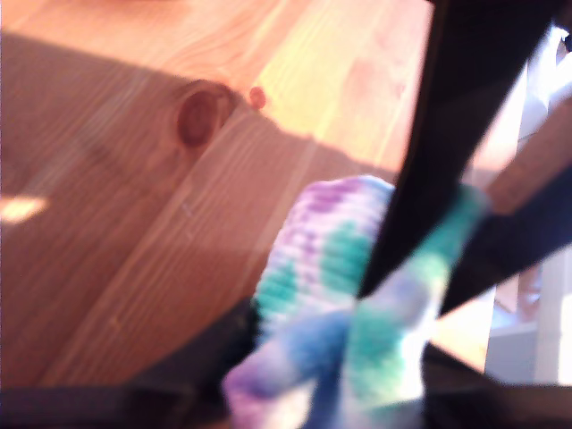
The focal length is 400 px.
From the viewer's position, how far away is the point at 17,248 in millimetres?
150

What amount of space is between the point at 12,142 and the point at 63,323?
73 mm

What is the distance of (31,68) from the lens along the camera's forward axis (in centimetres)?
16.9

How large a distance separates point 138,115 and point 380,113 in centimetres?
16.6

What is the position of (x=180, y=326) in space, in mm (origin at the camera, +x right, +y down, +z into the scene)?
(-49, 45, 174)

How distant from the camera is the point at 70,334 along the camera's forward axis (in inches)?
5.98

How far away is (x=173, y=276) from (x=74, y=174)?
0.058 meters

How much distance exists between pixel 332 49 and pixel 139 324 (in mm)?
213

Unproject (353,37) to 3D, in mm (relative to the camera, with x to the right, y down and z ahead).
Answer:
(41, -132, 291)

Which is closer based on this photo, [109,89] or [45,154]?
[45,154]

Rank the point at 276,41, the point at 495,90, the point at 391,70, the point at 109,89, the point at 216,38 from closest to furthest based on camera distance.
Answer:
the point at 495,90
the point at 109,89
the point at 216,38
the point at 276,41
the point at 391,70

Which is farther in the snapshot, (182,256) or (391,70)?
(391,70)

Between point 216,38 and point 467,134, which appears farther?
point 216,38

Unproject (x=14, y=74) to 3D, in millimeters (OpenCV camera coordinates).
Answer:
(-114, -60, 164)

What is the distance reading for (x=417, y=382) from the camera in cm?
8.0

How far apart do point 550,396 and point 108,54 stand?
8.16 inches

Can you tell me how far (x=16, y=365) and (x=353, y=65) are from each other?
25.4cm

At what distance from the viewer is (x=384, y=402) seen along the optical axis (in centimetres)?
6.9

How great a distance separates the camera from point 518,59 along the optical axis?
6.6cm

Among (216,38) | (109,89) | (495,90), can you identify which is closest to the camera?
(495,90)

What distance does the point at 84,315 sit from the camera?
0.156 meters

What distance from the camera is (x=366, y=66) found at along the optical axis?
291 millimetres

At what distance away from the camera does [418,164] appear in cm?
7.4
